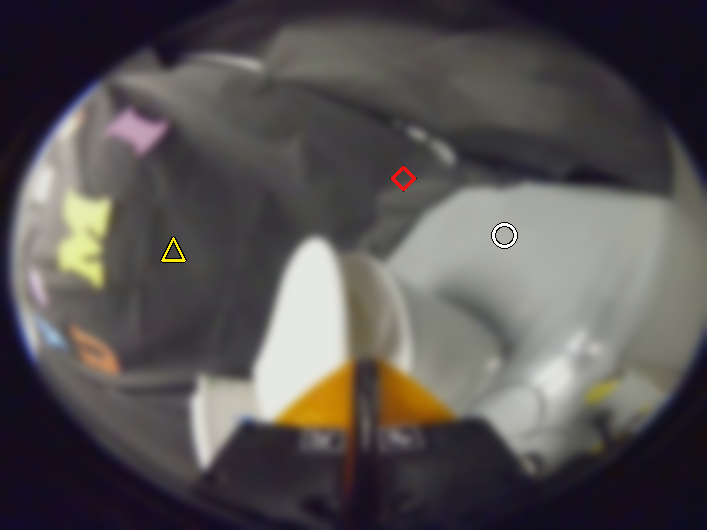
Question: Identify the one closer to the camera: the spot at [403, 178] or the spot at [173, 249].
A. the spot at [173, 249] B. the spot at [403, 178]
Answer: A

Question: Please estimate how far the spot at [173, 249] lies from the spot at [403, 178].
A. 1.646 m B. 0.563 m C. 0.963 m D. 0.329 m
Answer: C

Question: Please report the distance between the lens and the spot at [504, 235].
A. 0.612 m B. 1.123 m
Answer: A

